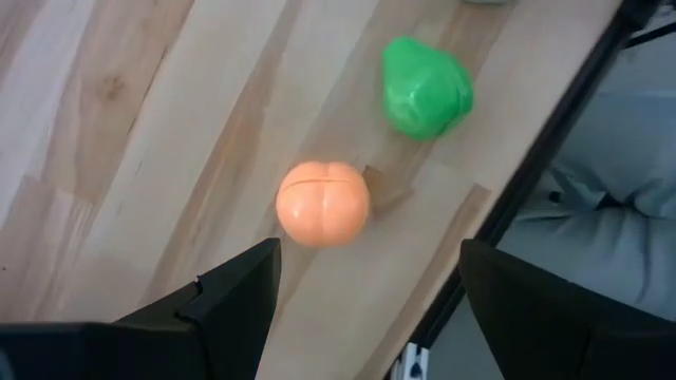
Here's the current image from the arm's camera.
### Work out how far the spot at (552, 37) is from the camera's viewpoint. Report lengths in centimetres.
23.7 centimetres

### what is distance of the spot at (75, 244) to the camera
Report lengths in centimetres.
21.8 centimetres

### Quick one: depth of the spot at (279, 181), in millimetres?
230 millimetres

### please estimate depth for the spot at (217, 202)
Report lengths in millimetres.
227 millimetres

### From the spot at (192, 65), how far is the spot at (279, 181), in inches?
3.4 inches

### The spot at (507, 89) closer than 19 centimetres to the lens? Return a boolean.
False

